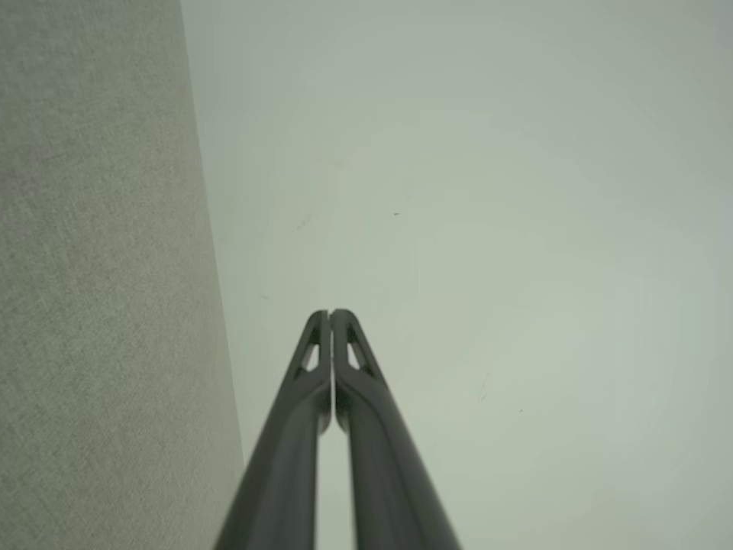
The photo places the spot at <595, 478> at a depth of 31.4 in.
In this image, the spot at <629, 142> is behind the spot at <480, 27> by roughly 2.9 in.
Ranking the spot at <171, 342> and the spot at <560, 292> by depth, the farther comes out as the spot at <560, 292>.
Measured from the camera, the spot at <696, 304> is 25.1 in away.
The 3D distance between the spot at <629, 142> and the spot at <696, 304> comes to 11.9 in.
